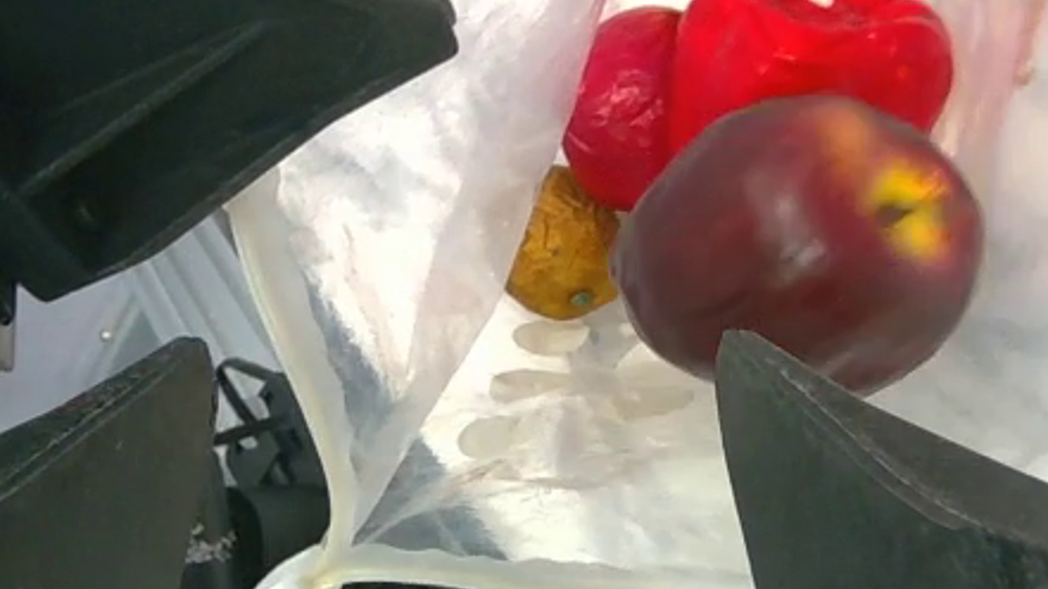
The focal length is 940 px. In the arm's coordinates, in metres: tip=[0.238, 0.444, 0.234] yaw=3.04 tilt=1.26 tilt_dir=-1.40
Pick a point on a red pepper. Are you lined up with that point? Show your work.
Red pepper: pixel (818, 24)
Spot straight below the gripper: (903, 431)
Error right in the picture ≈ 0.021 m (measured parallel to the ground, though from here the point appears left of the landing spot)
Error up in the picture ≈ 0.104 m
Picture right, in the arm's axes = (cos(yaw), sin(yaw)) = (cos(3.04), sin(3.04)) = (-0.995, 0.101)
Picture up, in the arm's axes = (-sin(yaw), cos(yaw)) = (-0.101, -0.995)
Move = error right × picture right + error up × picture up = 0.021 × (-0.995, 0.101) + 0.104 × (-0.101, -0.995) = (-0.031, -0.101) m
New position = tip + move = (0.238, 0.444) + (-0.031, -0.101) = (0.207, 0.343) m
Distance to move = √((-0.031)² + (-0.101)²) = 0.106 m
Lined up (within 0.02 m)? 0.106 ≥ 0.02, so no
